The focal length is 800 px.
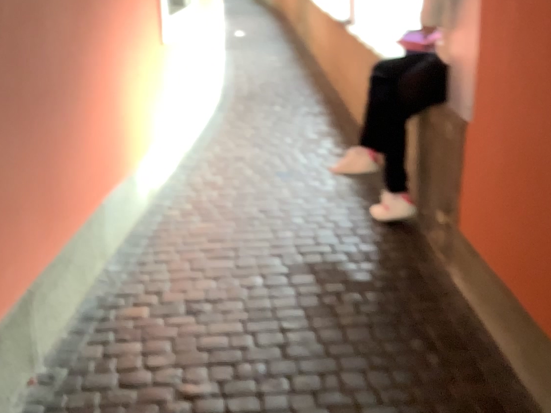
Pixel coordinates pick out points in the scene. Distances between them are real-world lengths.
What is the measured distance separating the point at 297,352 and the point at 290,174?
2056mm

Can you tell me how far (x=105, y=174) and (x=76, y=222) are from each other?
39 cm

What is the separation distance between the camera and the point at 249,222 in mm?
3882

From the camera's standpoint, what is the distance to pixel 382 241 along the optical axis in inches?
142

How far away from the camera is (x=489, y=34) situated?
2.80 meters

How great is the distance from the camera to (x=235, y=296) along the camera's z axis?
3.11 metres

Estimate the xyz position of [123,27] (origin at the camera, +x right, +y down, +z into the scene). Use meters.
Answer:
(-0.66, -0.78, 3.45)

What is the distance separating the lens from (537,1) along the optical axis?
2.30m

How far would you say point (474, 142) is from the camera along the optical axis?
2.99m

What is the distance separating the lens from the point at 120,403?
2438 millimetres

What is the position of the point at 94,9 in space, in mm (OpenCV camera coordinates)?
(-696, -759, 3028)

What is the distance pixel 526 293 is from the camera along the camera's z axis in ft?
8.23

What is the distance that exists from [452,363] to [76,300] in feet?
4.31

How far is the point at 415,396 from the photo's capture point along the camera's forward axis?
243 cm

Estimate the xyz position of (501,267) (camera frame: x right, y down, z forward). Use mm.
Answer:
(781, 210, 2776)
